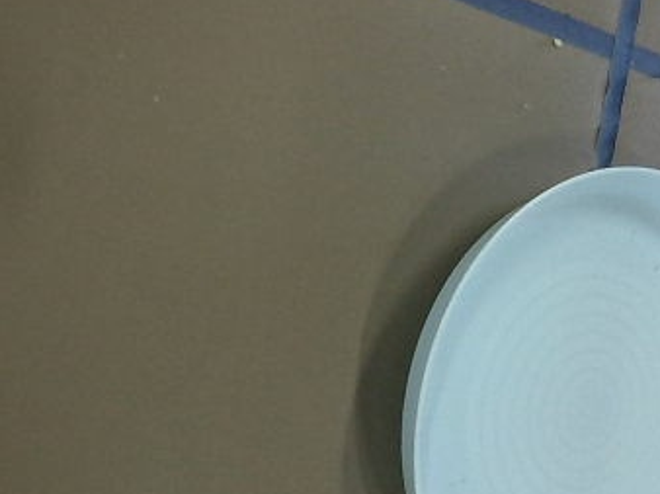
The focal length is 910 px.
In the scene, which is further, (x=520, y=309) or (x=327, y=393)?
(x=520, y=309)

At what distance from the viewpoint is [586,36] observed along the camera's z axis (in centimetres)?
34.1

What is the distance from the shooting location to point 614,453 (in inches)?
14.16

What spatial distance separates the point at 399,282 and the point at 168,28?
0.373 feet

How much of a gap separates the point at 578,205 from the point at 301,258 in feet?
0.359

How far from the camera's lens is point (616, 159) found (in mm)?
354

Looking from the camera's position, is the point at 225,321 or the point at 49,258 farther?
the point at 225,321

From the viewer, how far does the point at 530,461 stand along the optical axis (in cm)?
33.9

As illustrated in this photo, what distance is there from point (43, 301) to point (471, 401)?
153 mm

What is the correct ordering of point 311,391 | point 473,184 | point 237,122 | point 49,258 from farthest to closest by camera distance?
point 473,184
point 311,391
point 237,122
point 49,258

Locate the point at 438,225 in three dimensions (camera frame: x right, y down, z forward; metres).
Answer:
(0.037, -0.007, 0.315)

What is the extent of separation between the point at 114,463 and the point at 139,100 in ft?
0.346

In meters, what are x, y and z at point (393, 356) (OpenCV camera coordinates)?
(0.021, 0.037, 0.310)

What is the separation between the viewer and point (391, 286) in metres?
0.307

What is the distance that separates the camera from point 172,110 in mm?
264

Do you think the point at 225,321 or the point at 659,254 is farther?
the point at 659,254

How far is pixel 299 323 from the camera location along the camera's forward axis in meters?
0.291

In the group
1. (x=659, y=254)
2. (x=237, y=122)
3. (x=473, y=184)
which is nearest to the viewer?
(x=237, y=122)

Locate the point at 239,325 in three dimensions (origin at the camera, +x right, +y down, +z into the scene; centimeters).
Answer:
(-2.8, 2.4, 28.1)

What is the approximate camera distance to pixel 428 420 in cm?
31.3

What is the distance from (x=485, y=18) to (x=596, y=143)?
6.9 centimetres

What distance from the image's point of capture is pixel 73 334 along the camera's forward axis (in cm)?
25.5

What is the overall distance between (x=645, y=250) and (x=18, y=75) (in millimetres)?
243
